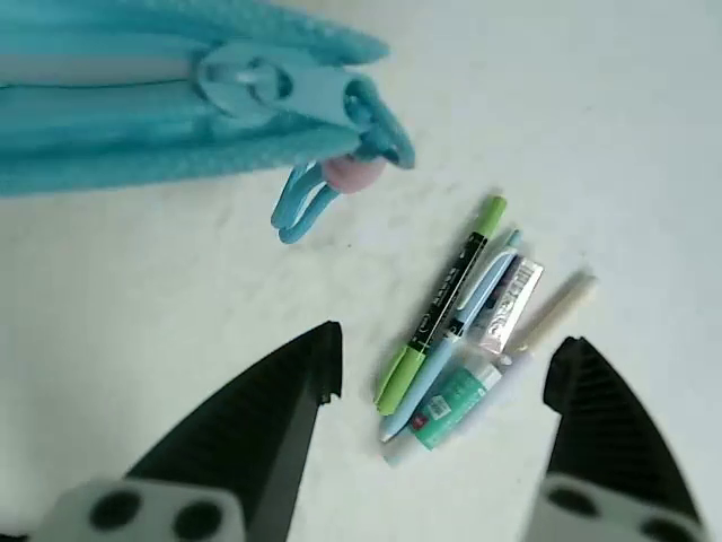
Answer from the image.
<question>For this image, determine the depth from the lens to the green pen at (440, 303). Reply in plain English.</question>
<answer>From where the picture was taken, the green pen at (440, 303) is about 11.4 in away.</answer>
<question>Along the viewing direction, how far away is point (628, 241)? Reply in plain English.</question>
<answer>The distance from the camera to point (628, 241) is 12.7 in.</answer>
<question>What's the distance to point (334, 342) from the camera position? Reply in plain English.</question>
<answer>Point (334, 342) lies at roughly 5.1 in from the camera.</answer>
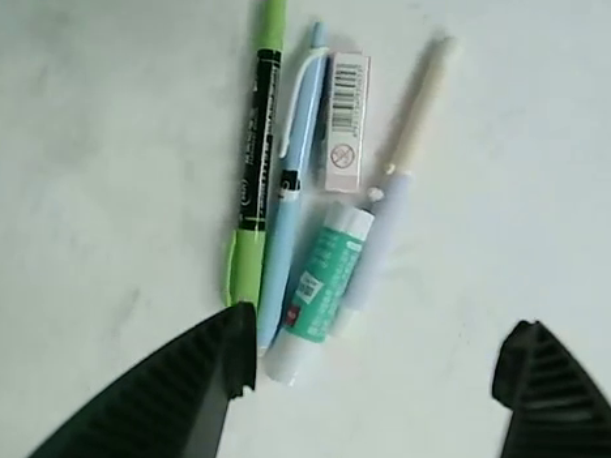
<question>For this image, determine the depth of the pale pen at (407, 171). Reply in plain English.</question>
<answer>From where the picture was taken, the pale pen at (407, 171) is about 10.6 in away.</answer>
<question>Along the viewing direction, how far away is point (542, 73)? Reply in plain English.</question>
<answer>The distance from the camera to point (542, 73) is 11.1 in.</answer>
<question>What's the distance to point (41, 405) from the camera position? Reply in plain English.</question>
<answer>Point (41, 405) lies at roughly 9.5 in from the camera.</answer>
